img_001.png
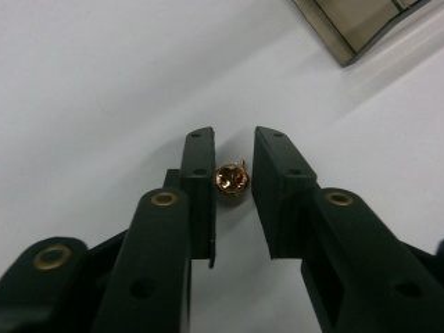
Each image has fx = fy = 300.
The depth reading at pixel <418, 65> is 4.8 in.
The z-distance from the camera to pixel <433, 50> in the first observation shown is 4.8 in.
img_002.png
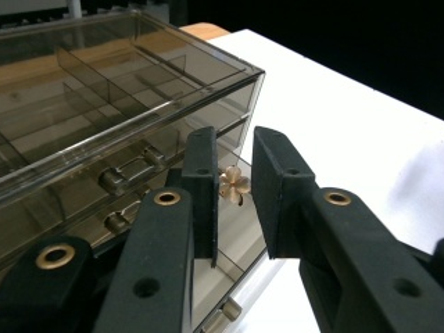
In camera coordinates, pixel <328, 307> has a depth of 2.8 in.
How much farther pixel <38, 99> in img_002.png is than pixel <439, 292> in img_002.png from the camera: 6.5 in.
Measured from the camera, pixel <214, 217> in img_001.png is 3.4 in away.
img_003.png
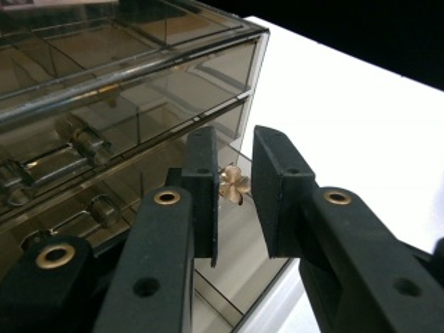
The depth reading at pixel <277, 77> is 14.0 in.
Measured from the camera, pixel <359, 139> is 11.1 in away.
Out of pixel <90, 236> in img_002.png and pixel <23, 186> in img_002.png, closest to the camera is pixel <23, 186> in img_002.png.
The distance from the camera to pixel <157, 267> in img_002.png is 2.2 in.
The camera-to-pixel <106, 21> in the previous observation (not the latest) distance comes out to 9.4 in.
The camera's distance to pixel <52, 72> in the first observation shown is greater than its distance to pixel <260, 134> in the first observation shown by 0.8 in.
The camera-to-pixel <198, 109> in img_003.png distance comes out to 5.6 in.
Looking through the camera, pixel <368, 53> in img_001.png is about 4.8 in away.
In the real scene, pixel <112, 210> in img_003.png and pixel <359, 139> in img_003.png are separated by 9.4 in, point to point.
